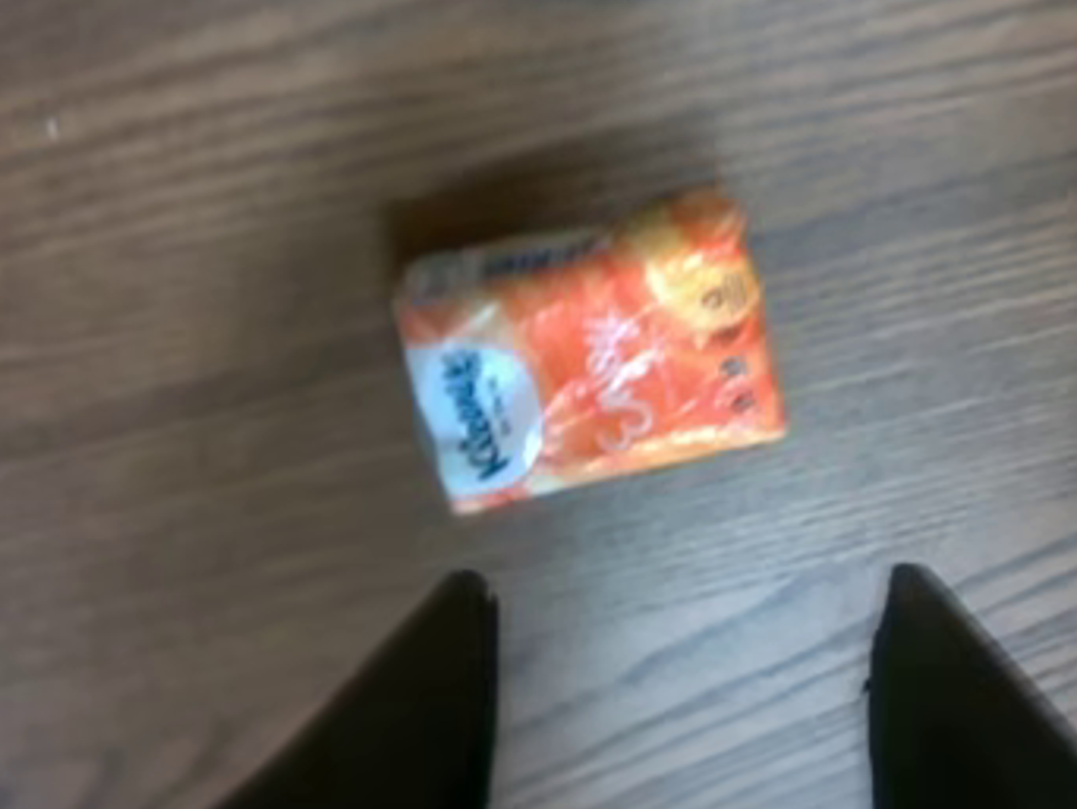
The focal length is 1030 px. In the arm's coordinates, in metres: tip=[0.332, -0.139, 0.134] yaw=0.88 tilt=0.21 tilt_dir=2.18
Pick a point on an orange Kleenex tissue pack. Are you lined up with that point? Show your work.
Orange Kleenex tissue pack: at (584, 335)
Where the gripper would land: (632, 295)
Gap right in the image ≈ -0.010 m
Gap up in the image ≈ -0.008 m
Image right, in the arm's axes = (cos(yaw), sin(yaw)) = (cos(0.88), sin(0.88)) = (0.637, 0.771)
Image up, in the arm's axes = (-sin(yaw), cos(yaw)) = (-0.771, 0.637)
Move = gap right × image right + gap up × image up = -0.010 × (0.637, 0.771) + (-0.008) × (-0.771, 0.637) = (0.000, -0.013) m
New position = tip + move = (0.332, -0.139) + (0.000, -0.013) = (0.332, -0.152) m
Length of the move = √(0.000² + (-0.013)²) = 0.013 m
Lined up (within 0.02 m)? 0.013 < 0.02, so yes
